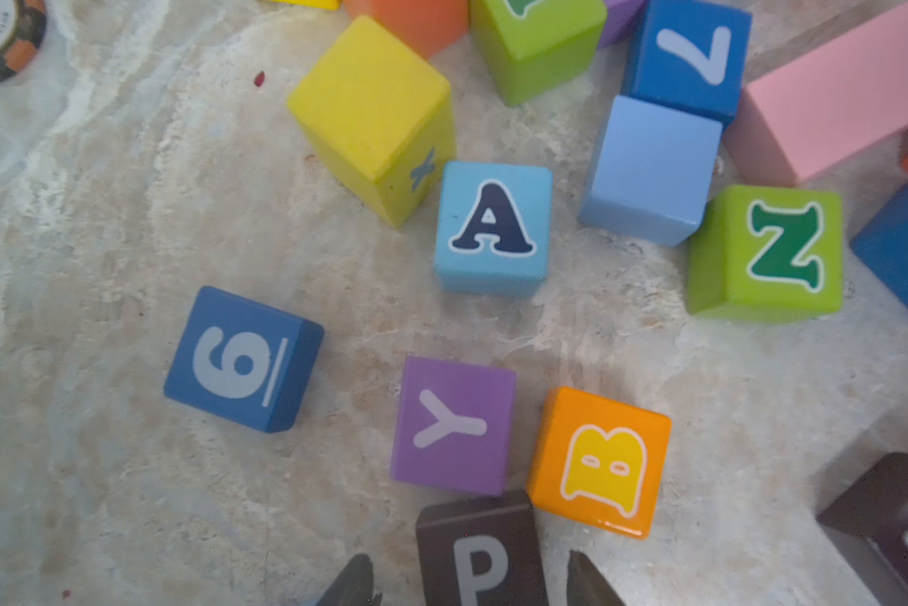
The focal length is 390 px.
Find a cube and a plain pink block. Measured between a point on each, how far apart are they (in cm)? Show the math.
Cube: pixel (765, 248), depth: about 9.3 cm
Plain pink block: pixel (860, 89), depth: about 9.9 cm
Gap across the image: about 4.8 cm
Depth gap = 9.9 - 9.3 = 0.6 cm
Distance = sqrt(gap across the image^2 + depth gap^2) = sqrt(4.8^2 + 0.6^2) = 4.8 cm
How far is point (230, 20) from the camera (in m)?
0.12
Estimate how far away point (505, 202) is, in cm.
9.5
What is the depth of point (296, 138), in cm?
11.9
